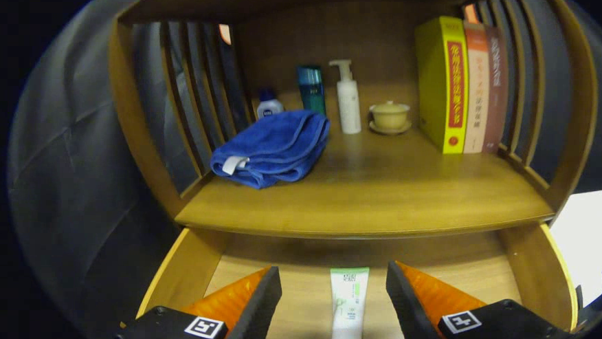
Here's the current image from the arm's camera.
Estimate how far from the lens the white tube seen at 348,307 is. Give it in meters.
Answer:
Approximately 0.231 meters.
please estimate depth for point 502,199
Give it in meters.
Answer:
Approximately 0.191 meters.
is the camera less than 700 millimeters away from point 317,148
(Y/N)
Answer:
Y.
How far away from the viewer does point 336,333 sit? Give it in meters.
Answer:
Approximately 0.197 meters.
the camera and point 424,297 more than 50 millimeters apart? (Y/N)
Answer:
Y.
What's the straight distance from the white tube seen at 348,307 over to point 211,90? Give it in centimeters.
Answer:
Approximately 49.8 centimeters.
